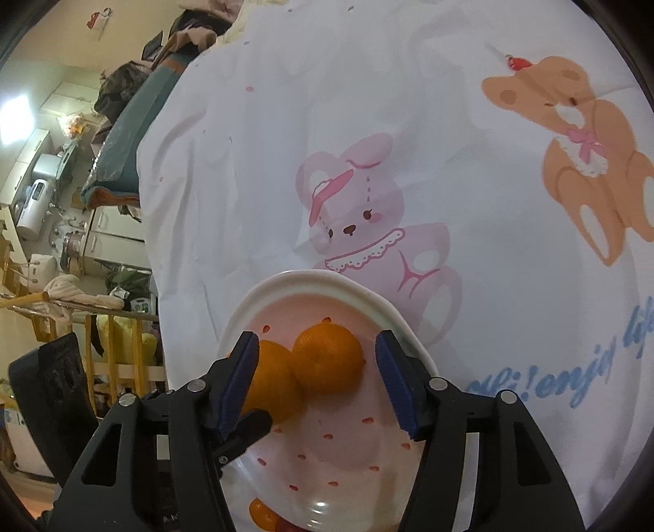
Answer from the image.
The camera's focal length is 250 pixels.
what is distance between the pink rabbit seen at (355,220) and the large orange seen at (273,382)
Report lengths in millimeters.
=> approx. 113 mm
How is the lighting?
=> The scene is well lit, with a very bright spot at the upper left.
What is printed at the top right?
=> It is a brown cartoon bear with a pink bow.
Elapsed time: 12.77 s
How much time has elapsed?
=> 12.77 s
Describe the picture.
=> A black gripper reaches over a dish of orange citrus fruits on a white cloth printed with cartoon animals, with a cluttered room in the background.
